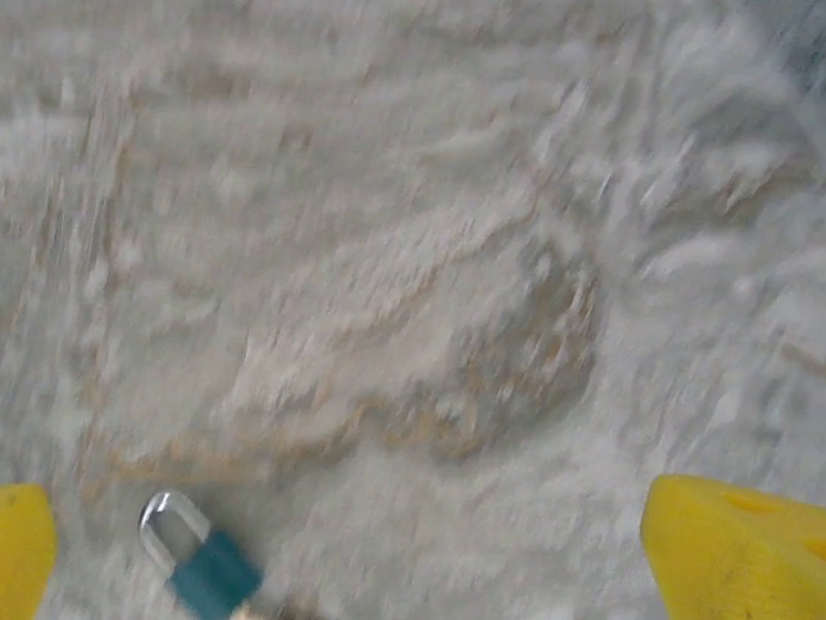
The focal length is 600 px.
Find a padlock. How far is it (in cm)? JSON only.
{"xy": [216, 581], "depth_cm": 19.6}
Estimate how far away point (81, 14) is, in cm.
27.7
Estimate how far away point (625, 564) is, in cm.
21.4
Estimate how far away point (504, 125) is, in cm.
27.0
